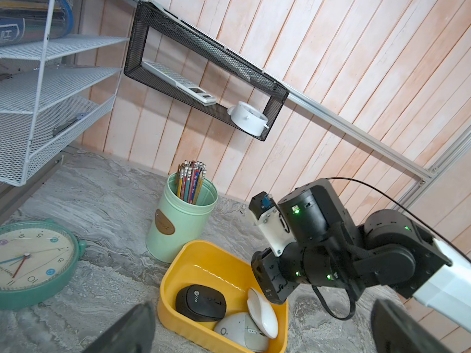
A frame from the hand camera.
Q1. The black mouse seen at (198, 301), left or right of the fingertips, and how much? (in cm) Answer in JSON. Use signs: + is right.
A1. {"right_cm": -11.5}

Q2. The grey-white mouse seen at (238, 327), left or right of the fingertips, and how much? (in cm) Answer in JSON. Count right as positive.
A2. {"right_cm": -4.3}

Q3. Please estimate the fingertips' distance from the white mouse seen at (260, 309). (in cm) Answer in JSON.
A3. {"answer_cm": 38.1}

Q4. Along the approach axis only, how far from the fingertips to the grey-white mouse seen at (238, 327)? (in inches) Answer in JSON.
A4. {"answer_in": 7.5}

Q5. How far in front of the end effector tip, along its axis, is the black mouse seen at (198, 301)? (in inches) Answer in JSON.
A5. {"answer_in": 8.5}

